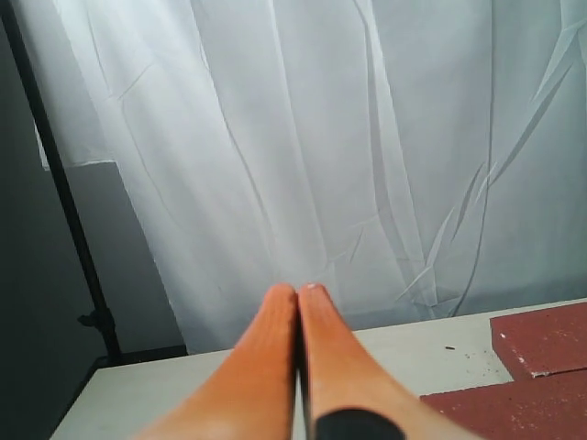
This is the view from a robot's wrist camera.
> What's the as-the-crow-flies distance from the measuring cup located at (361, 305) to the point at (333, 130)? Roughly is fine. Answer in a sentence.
I don't see the measuring cup anywhere in the frame.
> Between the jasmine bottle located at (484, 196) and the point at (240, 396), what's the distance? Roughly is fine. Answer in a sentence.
I can't spot any jasmine bottle.
